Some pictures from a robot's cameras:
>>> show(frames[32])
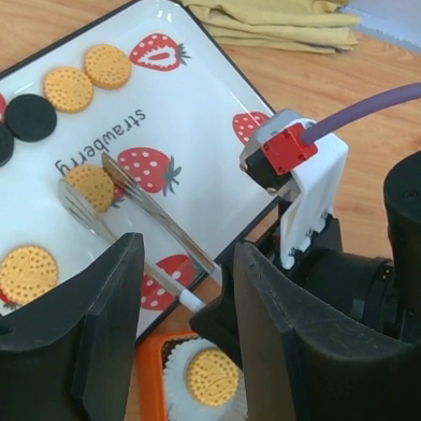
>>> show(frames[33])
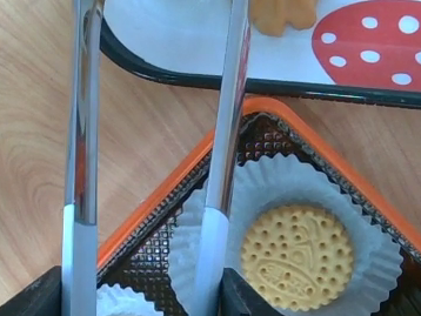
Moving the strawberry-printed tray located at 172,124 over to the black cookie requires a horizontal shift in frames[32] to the left.
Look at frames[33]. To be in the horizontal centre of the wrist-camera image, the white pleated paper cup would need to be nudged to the left.
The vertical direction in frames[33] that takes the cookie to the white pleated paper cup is up.
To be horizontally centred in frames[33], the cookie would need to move left.
